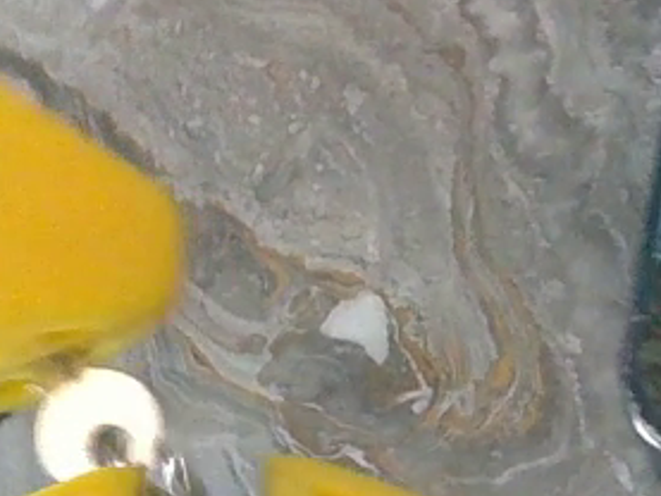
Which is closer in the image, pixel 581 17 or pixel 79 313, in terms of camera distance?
pixel 79 313

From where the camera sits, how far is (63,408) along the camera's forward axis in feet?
0.36

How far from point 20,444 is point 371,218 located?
13.4 centimetres

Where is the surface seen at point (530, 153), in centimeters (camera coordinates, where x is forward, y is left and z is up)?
(27.9, -5.7, 2.8)

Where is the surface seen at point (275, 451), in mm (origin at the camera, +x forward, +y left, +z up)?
(271, 16, -57)

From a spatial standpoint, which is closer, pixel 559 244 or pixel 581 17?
pixel 559 244

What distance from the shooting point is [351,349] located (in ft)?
0.90

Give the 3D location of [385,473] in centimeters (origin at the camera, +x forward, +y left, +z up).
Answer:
(25.9, -1.4, -5.9)

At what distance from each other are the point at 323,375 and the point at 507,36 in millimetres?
119

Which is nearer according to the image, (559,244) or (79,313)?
(79,313)

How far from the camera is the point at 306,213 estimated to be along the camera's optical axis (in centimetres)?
29.6

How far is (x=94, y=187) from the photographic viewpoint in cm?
10.5

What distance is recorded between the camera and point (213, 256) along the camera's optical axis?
300 millimetres

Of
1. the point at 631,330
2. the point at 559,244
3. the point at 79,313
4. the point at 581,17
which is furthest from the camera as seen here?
the point at 581,17

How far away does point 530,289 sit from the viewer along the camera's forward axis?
265mm

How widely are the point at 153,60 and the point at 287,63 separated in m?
0.06

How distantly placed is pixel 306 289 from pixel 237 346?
2.7 centimetres

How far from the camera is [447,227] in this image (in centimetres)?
28.0

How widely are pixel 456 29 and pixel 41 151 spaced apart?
223 millimetres

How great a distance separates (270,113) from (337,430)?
0.11 m

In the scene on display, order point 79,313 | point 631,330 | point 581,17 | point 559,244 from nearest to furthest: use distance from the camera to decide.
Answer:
1. point 79,313
2. point 631,330
3. point 559,244
4. point 581,17

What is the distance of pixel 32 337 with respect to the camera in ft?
0.32

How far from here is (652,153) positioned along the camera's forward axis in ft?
0.88
